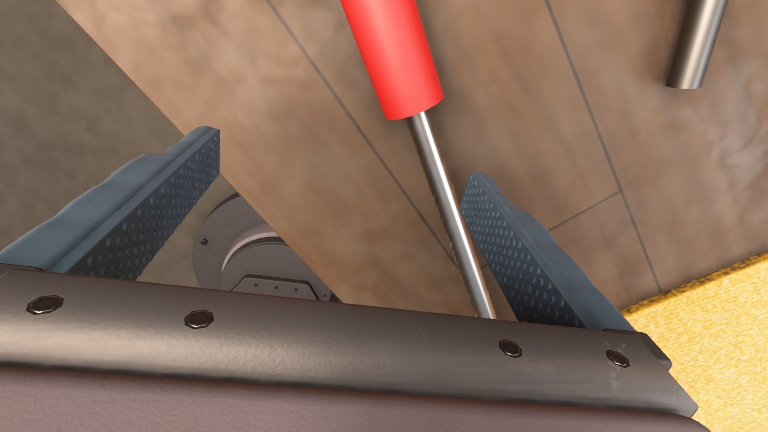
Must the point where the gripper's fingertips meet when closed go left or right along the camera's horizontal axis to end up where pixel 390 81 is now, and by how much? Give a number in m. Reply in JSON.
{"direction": "right", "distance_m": 0.022}

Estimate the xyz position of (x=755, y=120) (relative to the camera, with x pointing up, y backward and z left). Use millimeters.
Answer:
(70, -287, -272)

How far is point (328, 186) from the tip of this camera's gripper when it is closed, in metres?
0.084

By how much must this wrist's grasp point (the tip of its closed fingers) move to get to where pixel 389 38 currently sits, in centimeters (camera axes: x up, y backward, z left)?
(6.9, 0.3, -2.2)

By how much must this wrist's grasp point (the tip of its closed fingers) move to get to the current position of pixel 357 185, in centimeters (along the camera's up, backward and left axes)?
(-0.1, -8.2, 0.1)

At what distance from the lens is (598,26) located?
249 millimetres

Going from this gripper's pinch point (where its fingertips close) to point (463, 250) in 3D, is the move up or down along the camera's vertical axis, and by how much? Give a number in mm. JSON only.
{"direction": "down", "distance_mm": 48}

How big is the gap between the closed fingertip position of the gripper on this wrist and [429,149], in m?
0.064

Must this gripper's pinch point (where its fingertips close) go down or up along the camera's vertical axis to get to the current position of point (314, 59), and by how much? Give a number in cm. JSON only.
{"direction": "up", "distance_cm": 7.5}

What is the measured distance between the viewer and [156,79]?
0.245 meters

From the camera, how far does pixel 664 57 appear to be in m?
0.261

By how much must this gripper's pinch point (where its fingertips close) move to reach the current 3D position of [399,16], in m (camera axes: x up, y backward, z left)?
(0.079, 0.006, -0.027)

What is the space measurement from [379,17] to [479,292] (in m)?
0.205

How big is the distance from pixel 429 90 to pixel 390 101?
23 millimetres

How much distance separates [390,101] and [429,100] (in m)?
0.022

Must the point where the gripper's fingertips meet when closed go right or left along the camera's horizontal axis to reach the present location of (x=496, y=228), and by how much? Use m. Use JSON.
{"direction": "right", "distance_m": 0.068}

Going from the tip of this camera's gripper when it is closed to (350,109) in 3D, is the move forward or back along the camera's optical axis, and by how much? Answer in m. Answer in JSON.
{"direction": "forward", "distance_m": 0.056}

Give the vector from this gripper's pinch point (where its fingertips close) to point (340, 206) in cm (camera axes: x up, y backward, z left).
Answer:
(-1.6, -8.9, 1.4)

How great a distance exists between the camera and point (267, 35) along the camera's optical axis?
23.8 cm

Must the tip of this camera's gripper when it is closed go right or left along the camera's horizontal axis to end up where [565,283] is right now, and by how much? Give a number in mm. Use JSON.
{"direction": "right", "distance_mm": 77}
